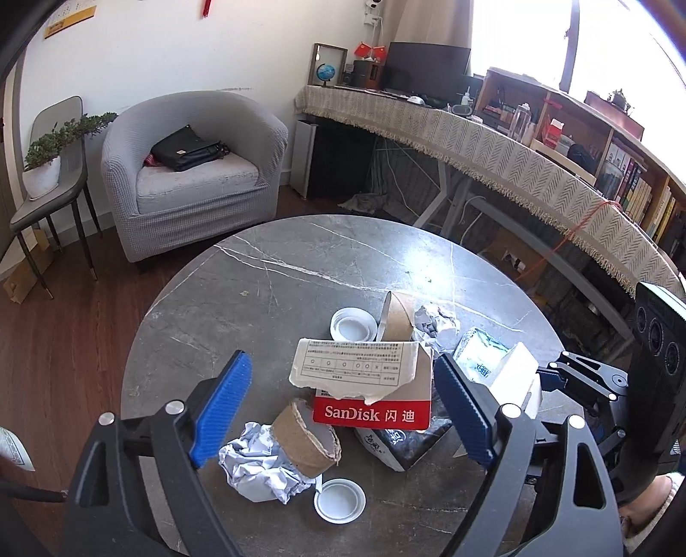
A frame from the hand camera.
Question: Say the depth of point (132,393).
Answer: Roughly 14.2 cm

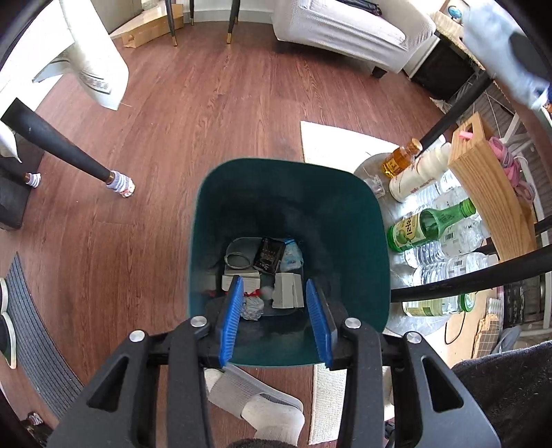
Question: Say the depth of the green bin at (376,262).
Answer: Roughly 24.8 cm

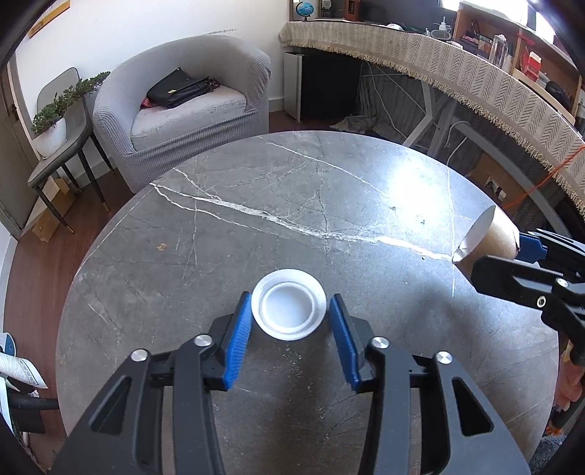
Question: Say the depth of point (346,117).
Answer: Roughly 135.5 cm

